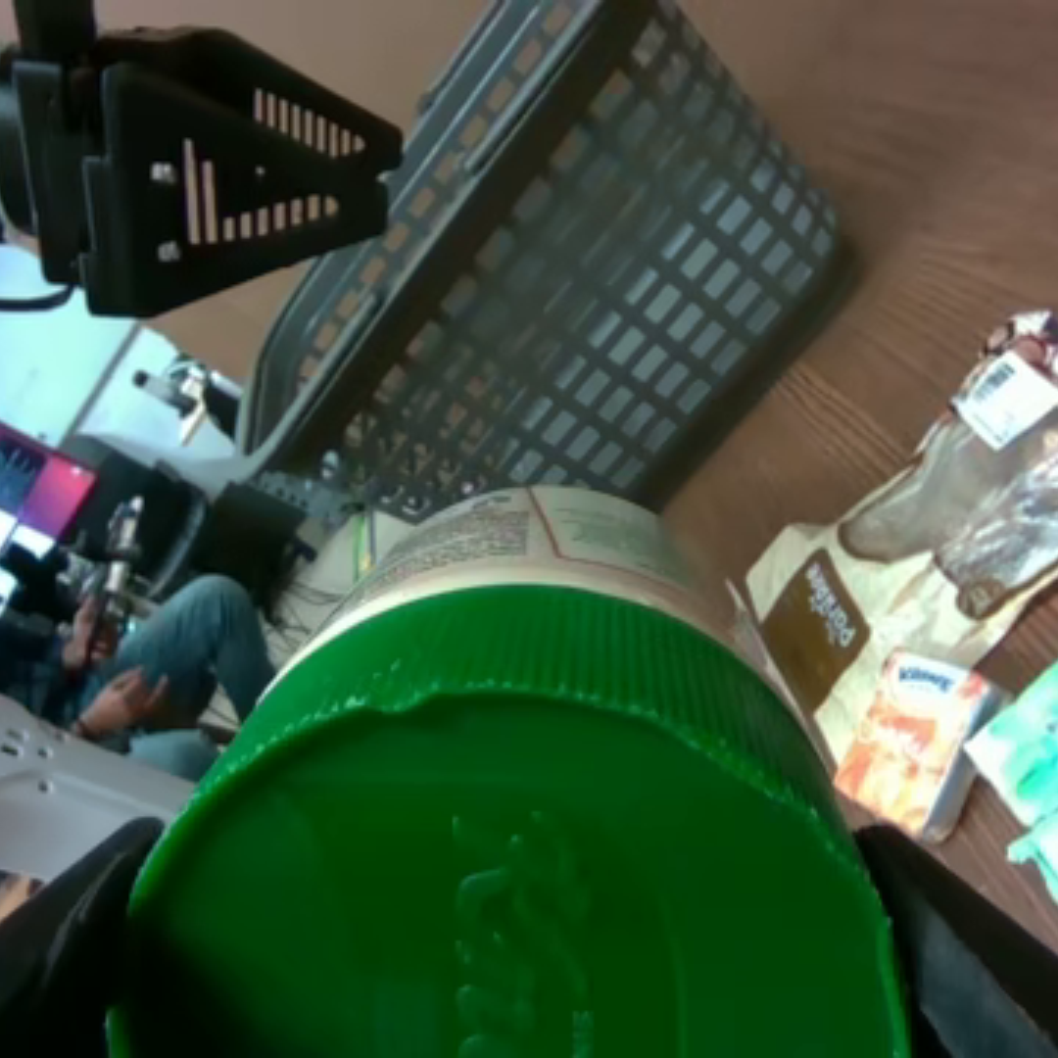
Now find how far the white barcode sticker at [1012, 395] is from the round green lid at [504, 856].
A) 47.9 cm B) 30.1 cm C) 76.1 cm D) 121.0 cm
A) 47.9 cm
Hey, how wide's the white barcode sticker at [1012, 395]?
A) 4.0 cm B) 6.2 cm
A) 4.0 cm
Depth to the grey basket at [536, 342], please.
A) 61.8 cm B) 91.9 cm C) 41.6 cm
A) 61.8 cm
